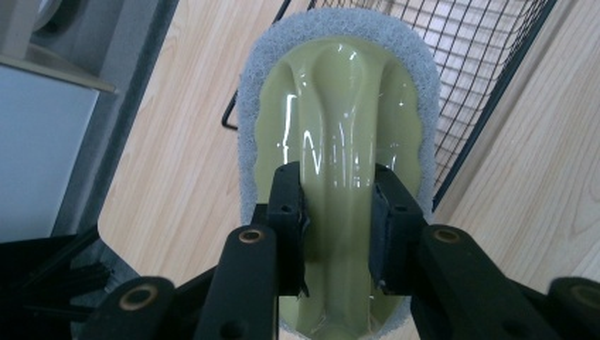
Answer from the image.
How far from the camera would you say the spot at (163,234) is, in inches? Maybe 15 inches.
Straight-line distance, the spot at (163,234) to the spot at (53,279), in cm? I get 113 centimeters.
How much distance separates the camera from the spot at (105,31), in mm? 1277 millimeters, roughly.
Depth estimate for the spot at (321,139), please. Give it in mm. Looks like 87 millimeters.
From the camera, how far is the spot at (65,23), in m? It's about 1.39 meters away.
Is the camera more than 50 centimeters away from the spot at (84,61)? Yes.
